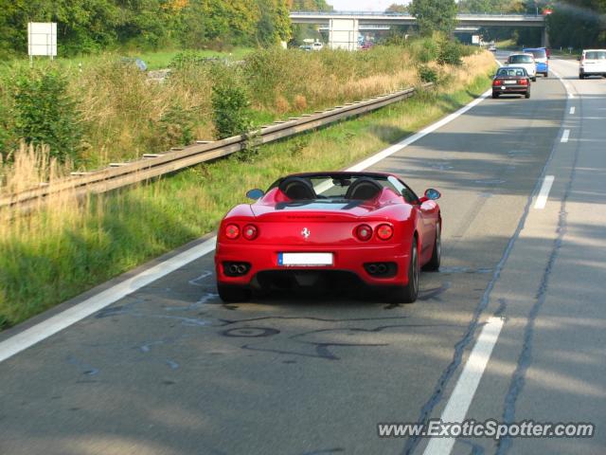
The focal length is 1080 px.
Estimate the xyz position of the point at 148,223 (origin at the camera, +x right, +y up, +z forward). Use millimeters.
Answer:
(-1666, 46, 11633)

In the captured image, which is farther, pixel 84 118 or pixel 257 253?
pixel 84 118

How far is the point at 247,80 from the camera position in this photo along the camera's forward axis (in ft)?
101

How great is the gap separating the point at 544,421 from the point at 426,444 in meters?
0.71

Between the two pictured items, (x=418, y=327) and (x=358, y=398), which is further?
(x=418, y=327)

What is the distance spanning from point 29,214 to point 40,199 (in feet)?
0.70

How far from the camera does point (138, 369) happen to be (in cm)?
652

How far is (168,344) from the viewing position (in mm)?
7188

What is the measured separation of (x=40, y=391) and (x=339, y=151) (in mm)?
15197

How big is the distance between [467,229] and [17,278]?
5.76 metres

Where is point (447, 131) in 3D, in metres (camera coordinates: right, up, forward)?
(3.76, 2.50, 28.11)

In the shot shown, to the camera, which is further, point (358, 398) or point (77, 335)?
point (77, 335)

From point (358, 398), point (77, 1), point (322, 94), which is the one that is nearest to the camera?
point (358, 398)

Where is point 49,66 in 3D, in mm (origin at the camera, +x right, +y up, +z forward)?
(-4006, 2538, 17094)

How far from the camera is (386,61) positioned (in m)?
45.6

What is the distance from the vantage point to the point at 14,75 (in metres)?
16.6

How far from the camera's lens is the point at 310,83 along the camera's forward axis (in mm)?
33094

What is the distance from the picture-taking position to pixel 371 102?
2966cm

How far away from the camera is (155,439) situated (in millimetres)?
5125

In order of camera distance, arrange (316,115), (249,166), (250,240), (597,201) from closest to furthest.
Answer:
(250,240)
(597,201)
(249,166)
(316,115)

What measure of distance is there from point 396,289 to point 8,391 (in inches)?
132

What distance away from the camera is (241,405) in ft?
18.9

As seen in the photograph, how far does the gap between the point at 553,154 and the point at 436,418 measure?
17.4 m
